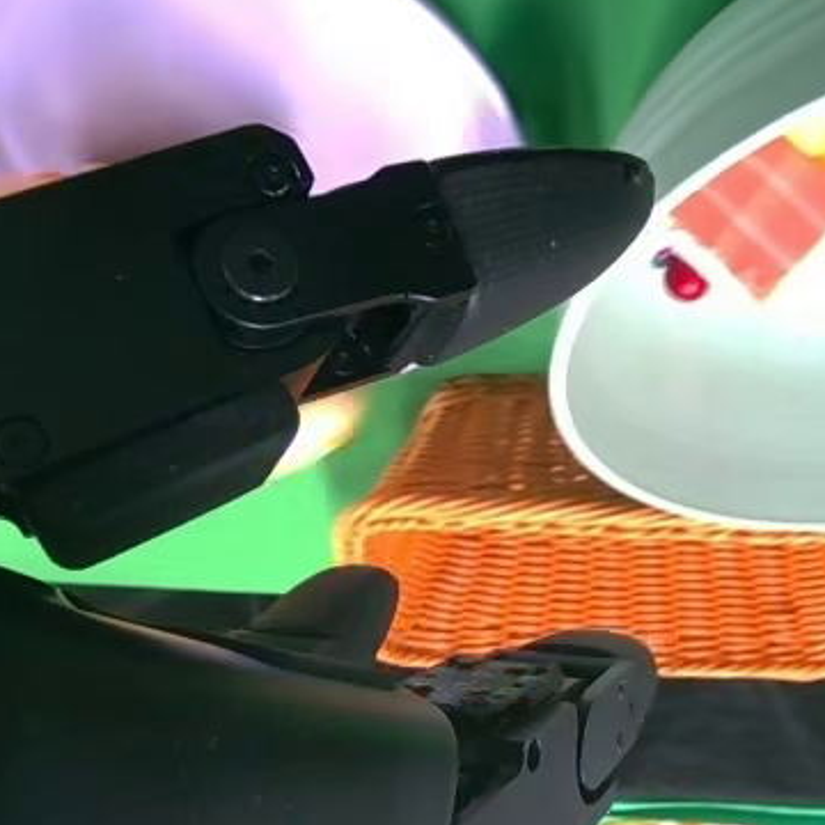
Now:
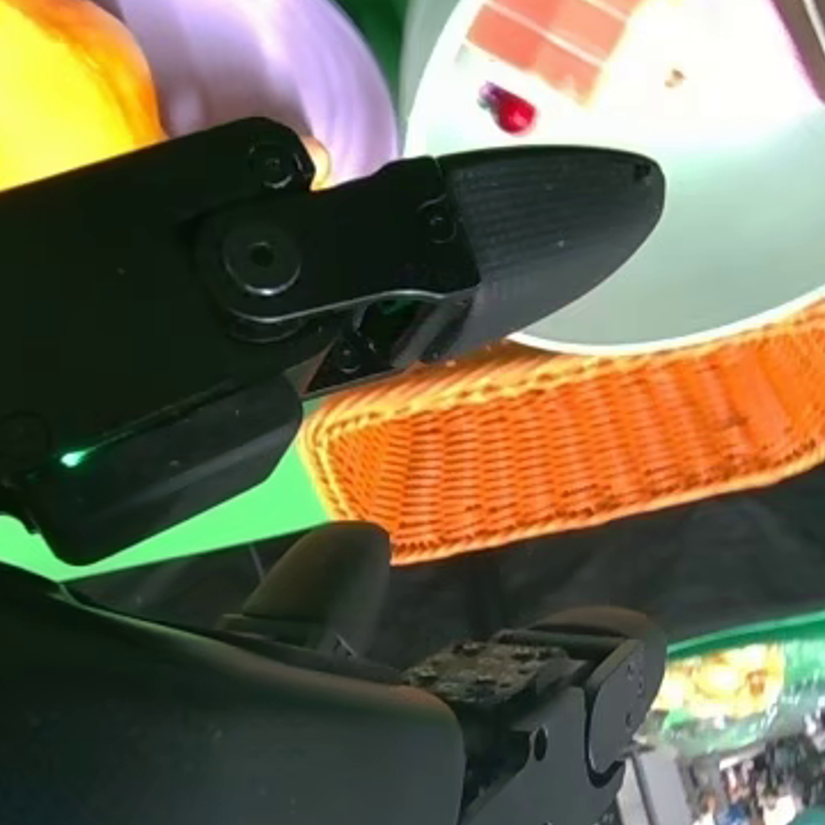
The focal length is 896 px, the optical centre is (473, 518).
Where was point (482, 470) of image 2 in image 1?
[513, 592]
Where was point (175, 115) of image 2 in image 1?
hidden
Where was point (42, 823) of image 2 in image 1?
on the gripper
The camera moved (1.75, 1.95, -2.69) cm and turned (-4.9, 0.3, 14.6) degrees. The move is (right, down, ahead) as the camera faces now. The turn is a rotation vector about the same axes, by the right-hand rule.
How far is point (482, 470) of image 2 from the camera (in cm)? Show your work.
Match in image 1: (513, 592)
Lens distortion: small
With the camera's turn undone = (513, 592) rotated by (4.9, -0.3, -14.6) degrees = (516, 504)
Parallax in x = 516 - 482 = 34 px
Pixels from centre = 516 - 473 = 43 px
Depth = (focal length × move right - pixels from centre × move ahead) / parallax = (896 × 1.75 - 43 × (-2.69)) / 34 = (1568 - (-115.67)) / 34 = 1683.67 / 34 = 49.5 cm
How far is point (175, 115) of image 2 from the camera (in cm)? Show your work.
Match in image 1: hidden, so can't triangulate
Depth ≈ 29.5 cm
